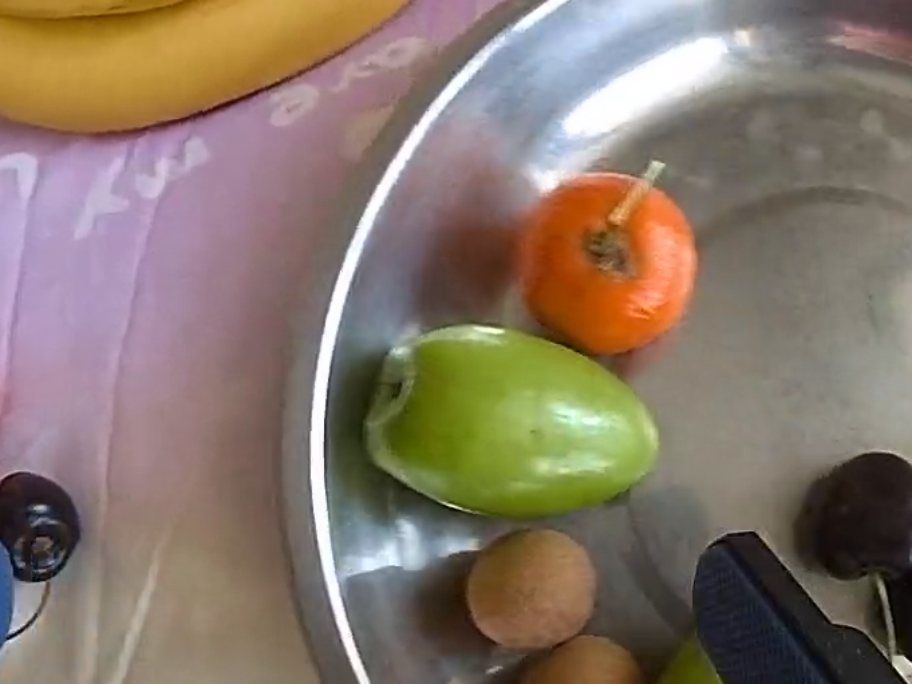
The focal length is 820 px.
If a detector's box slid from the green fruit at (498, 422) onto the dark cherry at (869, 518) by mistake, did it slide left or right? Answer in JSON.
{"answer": "right"}
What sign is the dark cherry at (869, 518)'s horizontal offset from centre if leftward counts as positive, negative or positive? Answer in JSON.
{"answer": "negative"}
